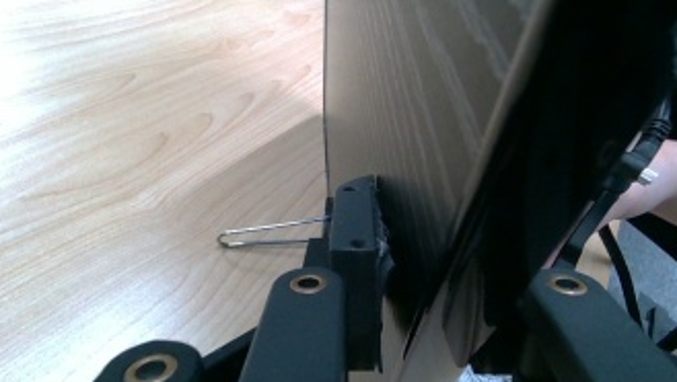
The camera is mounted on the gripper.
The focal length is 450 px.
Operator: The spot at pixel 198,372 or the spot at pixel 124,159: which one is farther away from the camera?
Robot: the spot at pixel 124,159
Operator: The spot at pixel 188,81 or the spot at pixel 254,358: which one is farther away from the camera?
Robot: the spot at pixel 188,81
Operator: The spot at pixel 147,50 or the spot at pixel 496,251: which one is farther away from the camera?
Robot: the spot at pixel 147,50
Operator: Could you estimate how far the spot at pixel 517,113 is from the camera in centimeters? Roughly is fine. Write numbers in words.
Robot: five centimetres
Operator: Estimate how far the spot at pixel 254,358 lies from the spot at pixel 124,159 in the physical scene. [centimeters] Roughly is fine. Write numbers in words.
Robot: twenty-eight centimetres
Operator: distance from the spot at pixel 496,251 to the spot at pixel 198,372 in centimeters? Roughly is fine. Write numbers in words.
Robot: five centimetres
